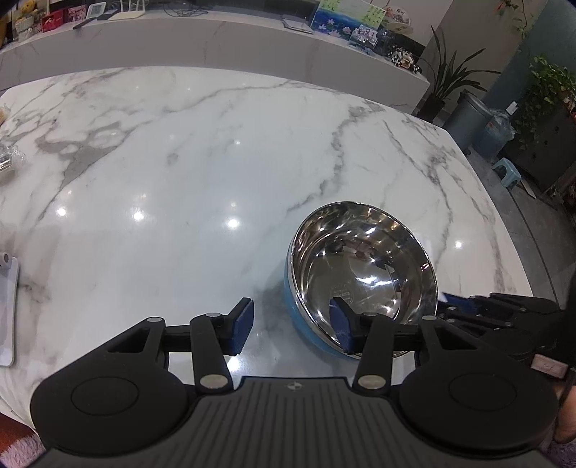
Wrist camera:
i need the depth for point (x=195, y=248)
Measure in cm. That's 23.9 cm.
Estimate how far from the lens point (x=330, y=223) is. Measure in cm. It's 23.5 cm away.
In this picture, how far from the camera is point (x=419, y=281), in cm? Looks like 22.4 cm.
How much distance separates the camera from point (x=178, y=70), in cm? Depth: 40.7 cm.
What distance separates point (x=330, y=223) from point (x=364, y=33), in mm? The distance is about 1581 mm.
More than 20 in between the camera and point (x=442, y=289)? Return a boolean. False
